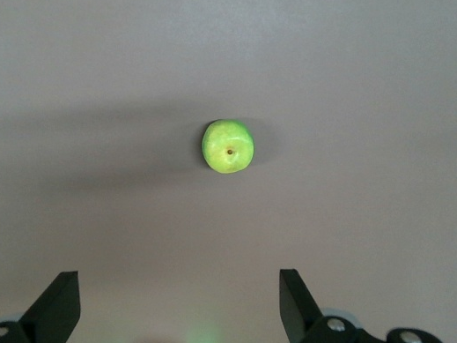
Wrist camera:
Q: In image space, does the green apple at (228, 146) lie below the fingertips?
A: No.
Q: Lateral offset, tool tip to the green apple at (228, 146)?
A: About 2.1 inches to the right, I think.
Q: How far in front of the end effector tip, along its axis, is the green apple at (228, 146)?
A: Something like 13.5 inches.
